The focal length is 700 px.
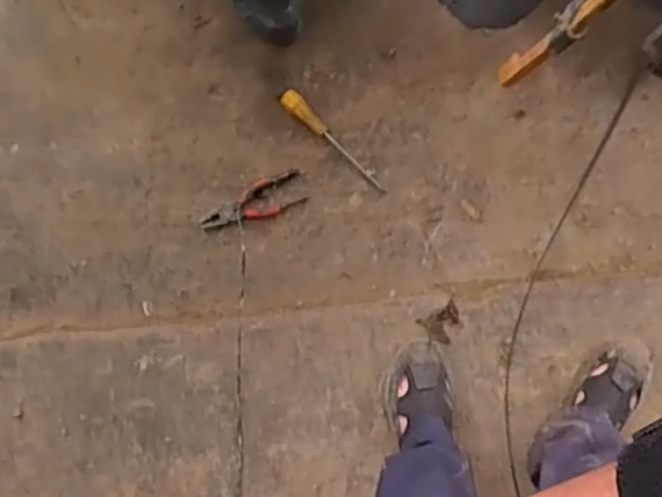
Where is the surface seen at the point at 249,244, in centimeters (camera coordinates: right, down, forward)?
(-15.1, -0.7, 128.5)

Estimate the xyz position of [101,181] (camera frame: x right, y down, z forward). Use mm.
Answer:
(-439, -128, 1335)

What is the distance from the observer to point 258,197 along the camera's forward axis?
1296 mm

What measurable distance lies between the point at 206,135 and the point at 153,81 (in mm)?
140

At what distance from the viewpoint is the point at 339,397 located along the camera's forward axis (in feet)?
4.103

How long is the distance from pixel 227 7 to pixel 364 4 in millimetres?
253

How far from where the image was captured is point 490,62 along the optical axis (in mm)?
1276

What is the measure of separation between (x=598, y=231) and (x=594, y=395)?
0.294 meters

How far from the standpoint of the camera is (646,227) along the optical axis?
1264mm

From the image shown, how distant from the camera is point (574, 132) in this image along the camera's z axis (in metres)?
1.263

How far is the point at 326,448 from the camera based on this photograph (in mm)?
1253

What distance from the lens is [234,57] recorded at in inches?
51.09

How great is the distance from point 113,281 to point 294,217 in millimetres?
373

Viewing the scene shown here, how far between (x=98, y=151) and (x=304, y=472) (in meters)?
0.703

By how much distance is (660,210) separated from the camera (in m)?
1.265

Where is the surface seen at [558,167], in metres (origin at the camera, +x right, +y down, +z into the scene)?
(0.411, -0.146, 1.264)

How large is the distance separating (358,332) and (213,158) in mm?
423

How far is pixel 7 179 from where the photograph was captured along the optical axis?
4.357ft
